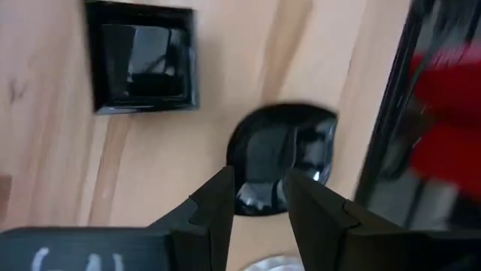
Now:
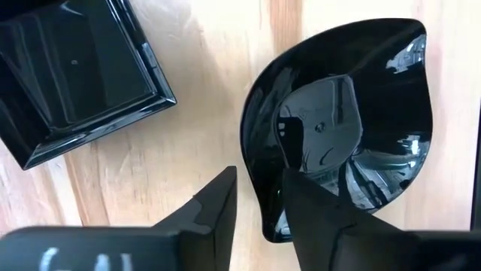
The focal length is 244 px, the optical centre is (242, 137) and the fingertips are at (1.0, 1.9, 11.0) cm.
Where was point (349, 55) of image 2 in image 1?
[299, 119]
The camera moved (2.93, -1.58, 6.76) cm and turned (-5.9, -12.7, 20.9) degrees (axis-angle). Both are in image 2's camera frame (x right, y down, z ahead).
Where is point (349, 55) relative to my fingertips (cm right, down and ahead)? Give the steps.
Same point in image 1: (299, 119)
Lens distortion: small
With the camera's turn undone = (299, 119) rotated by (5.9, 12.7, -20.9) degrees = (344, 60)
Parallax in x = 344 - 349 = -5 px, too small to triangulate
Estimated depth: about 11.0 cm
Right of the camera = (x - centre x) * depth / focal length = (349 - 242) * 11.0 / 244 = 4.8 cm
Down from the camera = (y - centre y) * depth / focal length = (55 - 137) * 11.0 / 244 = -3.7 cm
From the fingertips = (right, down, depth) - fingertips = (4.8, -3.7, 11.0) - (1.0, 1.9, 11.0) = (3.8, -5.6, 0.0) cm
Is that point where the fingertips would close? no
